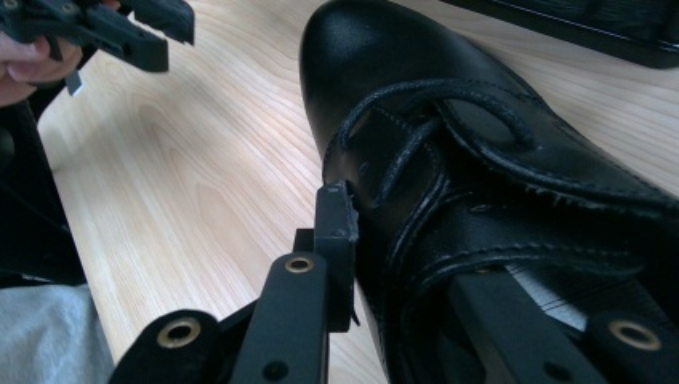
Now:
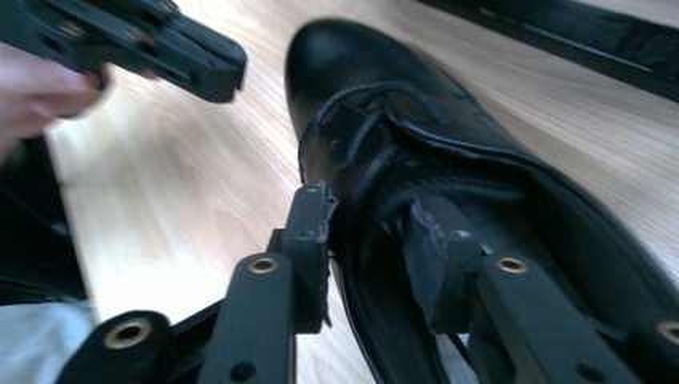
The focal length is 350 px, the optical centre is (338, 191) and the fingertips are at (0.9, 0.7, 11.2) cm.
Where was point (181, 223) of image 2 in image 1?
[163, 199]
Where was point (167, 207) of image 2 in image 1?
[150, 185]
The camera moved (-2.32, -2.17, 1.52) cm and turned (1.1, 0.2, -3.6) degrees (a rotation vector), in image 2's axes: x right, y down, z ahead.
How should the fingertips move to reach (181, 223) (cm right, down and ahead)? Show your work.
Same point in image 1: (163, 199)
Lens distortion: small
Corrected for the turn = (163, 199) rotated by (-1.1, -0.2, 3.6) degrees = (161, 195)
Shift in y = 195 - 223 = -28 px
Pixels from centre = 195 - 191 = 4 px
Depth = (focal length * move down - pixels from centre * move ahead) / shift = (350 * (-2.17) - 4 * 1.52) / (-28) = (-759.5 - 6.08) / (-28) = -765.58 / (-28) = 27.3 cm
Right of the camera = (x - centre x) * depth / focal length = (181 - 338) * 27.3 / 350 = -12.2 cm
Down from the camera = (y - centre y) * depth / focal length = (223 - 191) * 27.3 / 350 = 2.5 cm
Offset = (right, down, depth) - fingertips = (-12.2, 2.5, 27.3) - (0.9, 0.7, 11.2) = (-13.1, 1.8, 16.1) cm
Would closing now pinch that exact spot? no
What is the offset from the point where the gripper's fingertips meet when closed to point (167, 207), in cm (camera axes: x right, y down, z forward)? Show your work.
Same point in image 1: (150, 185)
Lens distortion: small
Corrected for the turn = (150, 185) rotated by (-1.1, -0.2, 3.6) degrees = (149, 180)
Shift in y = 180 - 207 = -27 px
Pixels from centre = 180 - 191 = -11 px
Depth = (focal length * move down - pixels from centre * move ahead) / shift = (350 * (-2.17) - (-11) * 1.52) / (-27) = (-759.5 - (-16.72)) / (-27) = -742.78 / (-27) = 27.5 cm
Right of the camera: about -13.6 cm
Down from the camera: about 1.2 cm
Offset = (right, down, depth) - fingertips = (-13.6, 1.2, 27.5) - (0.9, 0.7, 11.2) = (-14.5, 0.5, 16.3) cm
Would closing now pinch that exact spot? no
